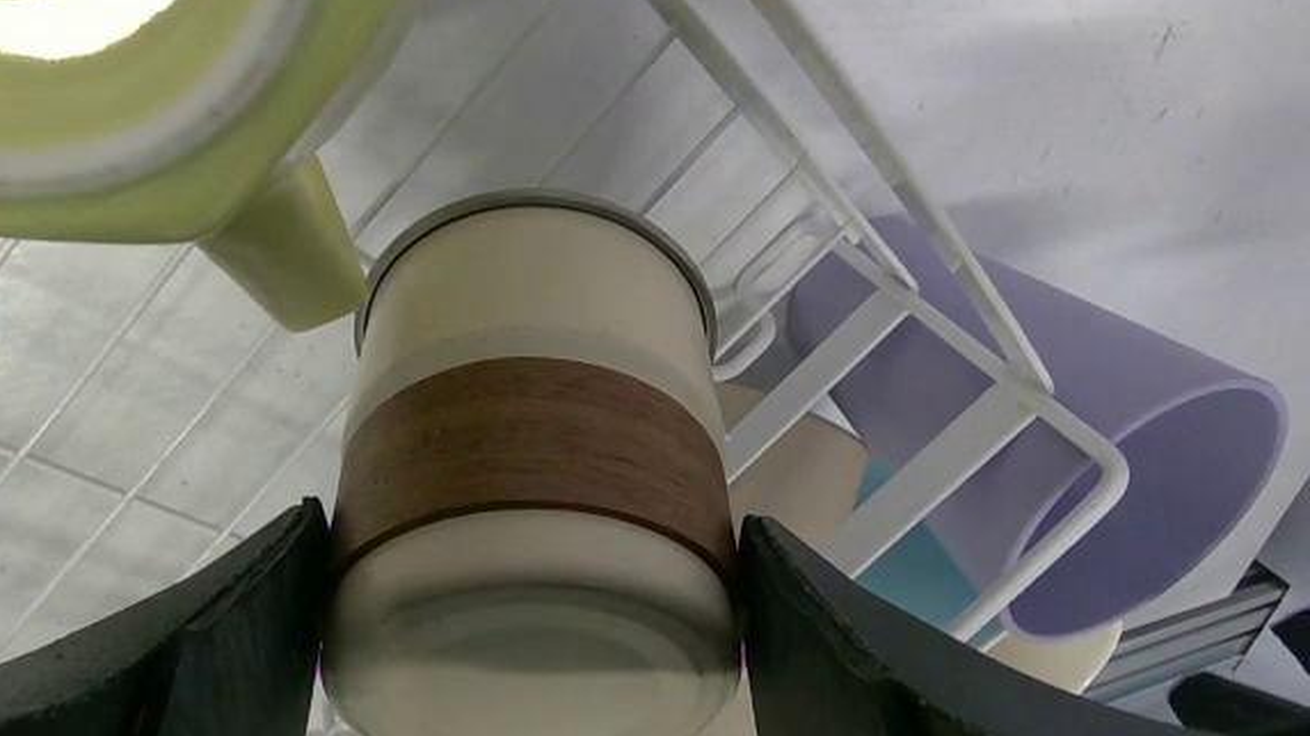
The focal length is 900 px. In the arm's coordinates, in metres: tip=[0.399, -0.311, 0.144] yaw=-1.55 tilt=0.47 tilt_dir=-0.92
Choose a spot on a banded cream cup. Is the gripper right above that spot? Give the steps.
Banded cream cup: at (533, 435)
Where the gripper would land: (539, 523)
Gap right in the image ≈ -0.004 m
Gap up in the image ≈ 0.028 m
Image right, in the arm's axes = (cos(yaw), sin(yaw)) = (cos(-1.55), sin(-1.55)) = (0.021, -1.000)
Image up, in the arm's axes = (-sin(yaw), cos(yaw)) = (1.000, 0.021)
Move = gap right × image right + gap up × image up = -0.004 × (0.021, -1.000) + 0.028 × (1.000, 0.021) = (0.028, 0.005) m
Goal = tip + move = (0.399, -0.311) + (0.028, 0.005) = (0.427, -0.306) m
Distance to move = √(0.028² + 0.005²) = 0.028 m
Lined up (within 0.02 m)? 0.028 ≥ 0.02, so no
